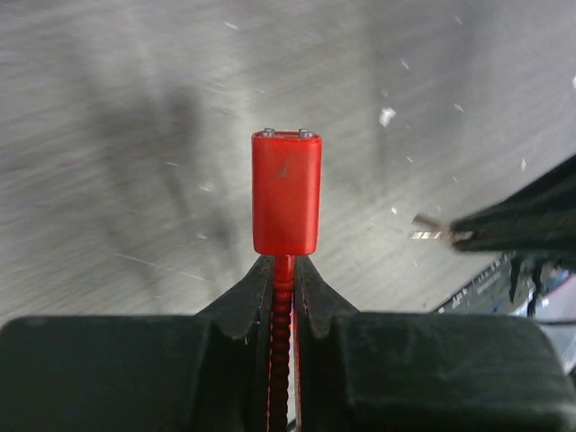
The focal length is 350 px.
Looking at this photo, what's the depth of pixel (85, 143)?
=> 11.9 cm.
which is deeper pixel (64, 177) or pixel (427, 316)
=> Pixel (64, 177).
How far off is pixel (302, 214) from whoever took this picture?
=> 8.8 cm.
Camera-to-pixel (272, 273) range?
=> 11.4 cm.
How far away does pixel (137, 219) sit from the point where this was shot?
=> 13.8 cm.
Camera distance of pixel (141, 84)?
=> 12.1 cm.
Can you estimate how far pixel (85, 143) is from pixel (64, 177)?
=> 1.4 cm.
